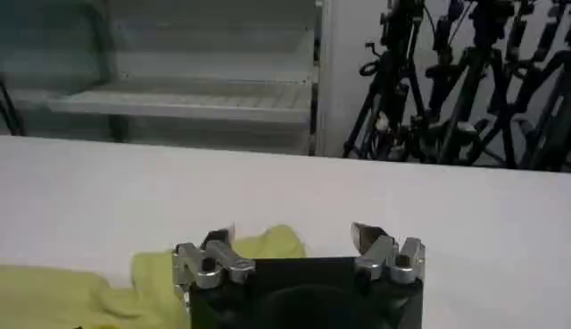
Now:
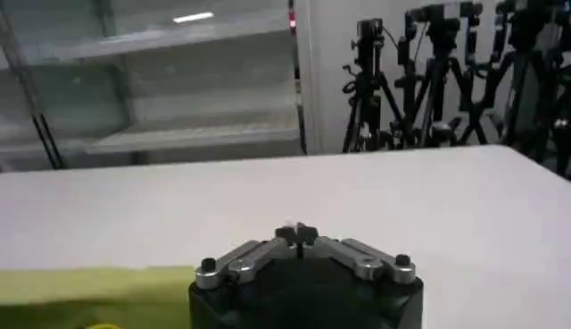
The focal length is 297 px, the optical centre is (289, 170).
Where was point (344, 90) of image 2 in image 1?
[362, 72]
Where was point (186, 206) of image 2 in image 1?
[160, 220]
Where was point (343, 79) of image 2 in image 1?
[364, 58]
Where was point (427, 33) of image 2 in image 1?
[471, 16]
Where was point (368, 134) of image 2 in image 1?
[385, 128]
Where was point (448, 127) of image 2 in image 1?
[473, 129]
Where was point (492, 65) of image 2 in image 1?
[535, 64]
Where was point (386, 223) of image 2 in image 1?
[477, 303]
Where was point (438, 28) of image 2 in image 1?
[488, 11]
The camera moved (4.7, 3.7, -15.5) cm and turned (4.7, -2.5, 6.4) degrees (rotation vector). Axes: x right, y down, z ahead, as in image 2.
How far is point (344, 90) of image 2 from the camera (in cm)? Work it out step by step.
Match in image 1: (362, 72)
Lens distortion: small
With the camera's turn undone = (362, 72) rotated by (-4.7, 2.5, -6.4) degrees = (364, 89)
Shift in x = 364 − 344 = 20 px
Pixels from centre = 364 − 289 = 75 px
Depth = (focal length × move right − pixels from centre × move ahead) ÷ shift = (297 × 4.7 − 75 × (-15.5)) ÷ 20 = (1395.9 − (-1162.5)) ÷ 20 = 2558.4 ÷ 20 = 127.9 cm
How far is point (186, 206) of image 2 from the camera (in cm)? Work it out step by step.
Match in image 1: (160, 220)
Lens distortion: small
With the camera's turn undone = (160, 220) rotated by (-4.7, 2.5, -6.4) degrees = (181, 258)
Shift in y = 258 − 206 = 52 px
Pixels from centre = 258 − 170 = 88 px
Depth = (focal length × move down − pixels from centre × move ahead) ÷ shift = (297 × 3.7 − 88 × (-15.5)) ÷ 52 = (1098.9 − (-1364)) ÷ 52 = 2462.9 ÷ 52 = 47.4 cm
